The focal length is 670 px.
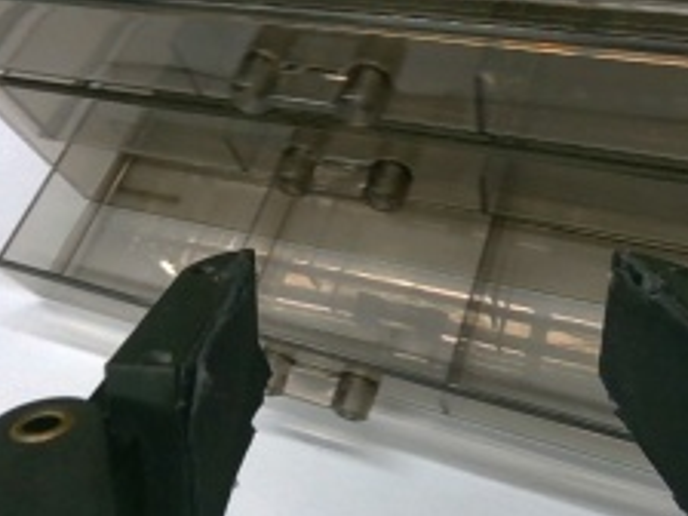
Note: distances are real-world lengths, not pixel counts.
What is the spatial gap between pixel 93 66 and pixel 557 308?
144mm

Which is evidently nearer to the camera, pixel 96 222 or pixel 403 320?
pixel 403 320

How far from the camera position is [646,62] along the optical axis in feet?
0.372

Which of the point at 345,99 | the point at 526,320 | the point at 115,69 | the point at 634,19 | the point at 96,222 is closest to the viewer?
the point at 634,19

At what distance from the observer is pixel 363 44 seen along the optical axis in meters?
0.134

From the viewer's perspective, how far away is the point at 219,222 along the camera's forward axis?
9.35 inches

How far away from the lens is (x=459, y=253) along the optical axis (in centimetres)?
21.1

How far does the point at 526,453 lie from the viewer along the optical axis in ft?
0.591

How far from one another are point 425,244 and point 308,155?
0.194 feet

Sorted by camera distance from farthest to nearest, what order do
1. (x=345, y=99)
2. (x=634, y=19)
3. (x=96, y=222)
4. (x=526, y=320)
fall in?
(x=96, y=222)
(x=526, y=320)
(x=345, y=99)
(x=634, y=19)

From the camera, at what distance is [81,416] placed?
0.063 metres

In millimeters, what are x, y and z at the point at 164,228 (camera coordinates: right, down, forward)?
(-64, -11, 243)

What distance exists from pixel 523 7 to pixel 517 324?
10.4 centimetres

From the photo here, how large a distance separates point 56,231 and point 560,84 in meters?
0.198

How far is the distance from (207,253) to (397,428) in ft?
0.298

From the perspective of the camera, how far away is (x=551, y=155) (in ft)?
0.468

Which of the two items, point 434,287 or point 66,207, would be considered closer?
point 434,287

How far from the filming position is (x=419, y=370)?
0.649 ft

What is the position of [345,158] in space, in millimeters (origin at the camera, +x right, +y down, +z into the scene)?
(1, -25, 170)

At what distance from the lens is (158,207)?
0.247 m

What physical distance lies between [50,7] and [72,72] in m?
0.023

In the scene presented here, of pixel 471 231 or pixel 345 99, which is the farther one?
pixel 471 231

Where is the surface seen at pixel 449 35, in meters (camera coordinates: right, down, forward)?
(0.020, -0.042, 0.124)
